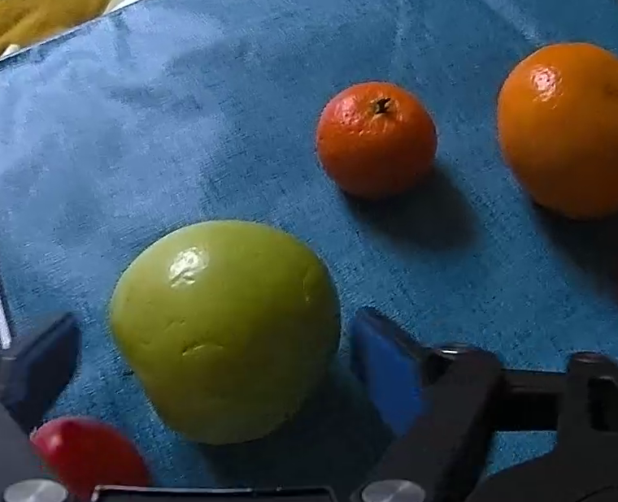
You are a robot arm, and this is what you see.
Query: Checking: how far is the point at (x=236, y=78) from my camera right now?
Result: 22.7 cm
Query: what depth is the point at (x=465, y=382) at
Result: 9.7 cm
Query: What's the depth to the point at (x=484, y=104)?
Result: 21.9 cm
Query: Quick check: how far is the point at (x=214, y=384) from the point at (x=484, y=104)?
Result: 15.4 cm
